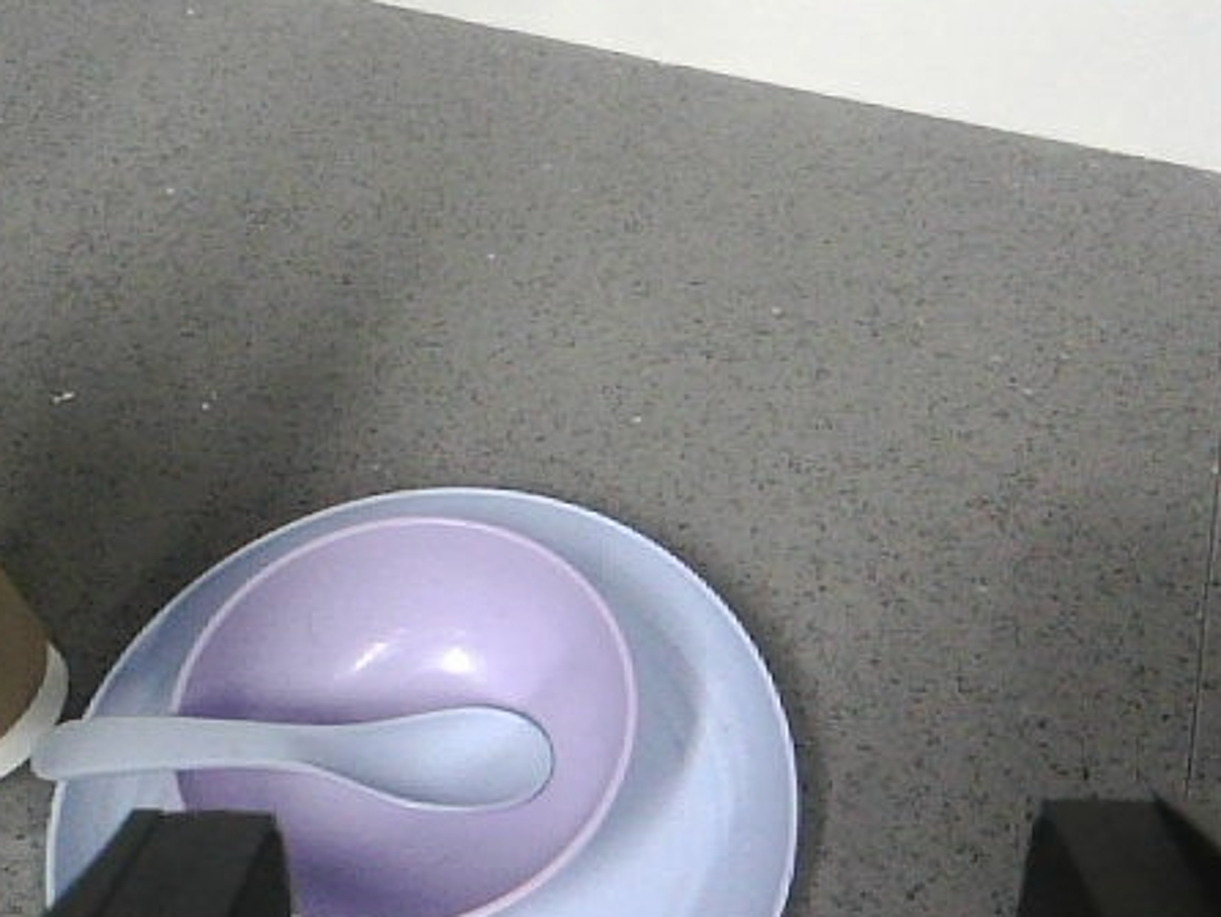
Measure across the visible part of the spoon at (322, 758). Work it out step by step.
True span ≈ 14.7 cm
Endpoints: (34, 758), (551, 758)
Apparent span = 551 - 34 = 517 px
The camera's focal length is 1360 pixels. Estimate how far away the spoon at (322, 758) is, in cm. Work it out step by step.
Depth = focal length * true span / apparent span = 1360 * 14.7 / 517 = 38.7 cm
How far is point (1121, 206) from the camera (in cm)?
59.2
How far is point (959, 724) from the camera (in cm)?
45.0
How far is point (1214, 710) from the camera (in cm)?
45.5
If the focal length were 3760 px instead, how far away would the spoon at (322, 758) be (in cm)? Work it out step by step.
Depth = focal length * true span / apparent span = 3760 * 14.7 / 517 = 106.9 cm
